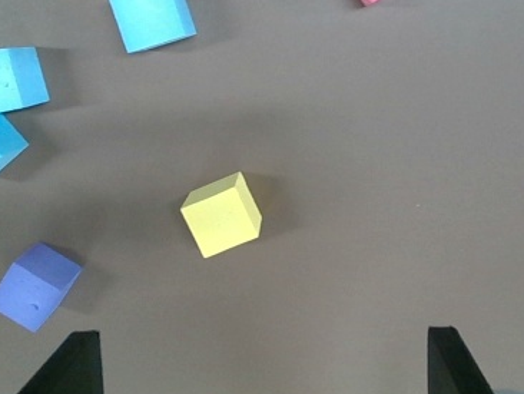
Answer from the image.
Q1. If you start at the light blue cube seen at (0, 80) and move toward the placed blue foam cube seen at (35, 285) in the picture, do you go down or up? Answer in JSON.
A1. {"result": "down"}

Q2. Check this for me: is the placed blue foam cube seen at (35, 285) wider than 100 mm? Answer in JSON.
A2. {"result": false}

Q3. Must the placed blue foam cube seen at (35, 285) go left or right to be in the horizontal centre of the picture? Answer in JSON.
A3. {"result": "right"}

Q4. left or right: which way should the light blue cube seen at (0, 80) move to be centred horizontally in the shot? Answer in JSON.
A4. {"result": "right"}

